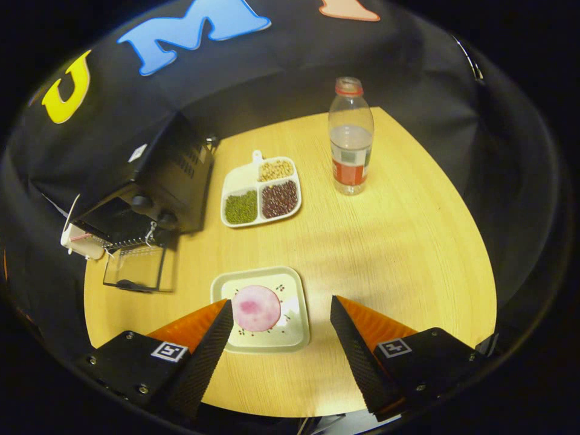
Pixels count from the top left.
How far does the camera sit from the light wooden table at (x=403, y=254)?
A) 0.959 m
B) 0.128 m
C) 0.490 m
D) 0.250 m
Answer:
D)
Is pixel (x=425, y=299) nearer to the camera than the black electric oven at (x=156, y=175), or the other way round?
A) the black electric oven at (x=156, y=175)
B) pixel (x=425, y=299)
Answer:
B)
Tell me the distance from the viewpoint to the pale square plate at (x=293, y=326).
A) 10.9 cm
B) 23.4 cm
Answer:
B)
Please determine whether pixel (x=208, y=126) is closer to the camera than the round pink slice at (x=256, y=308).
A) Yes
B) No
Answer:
B)
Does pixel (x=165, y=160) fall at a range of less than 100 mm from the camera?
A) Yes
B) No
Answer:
B)
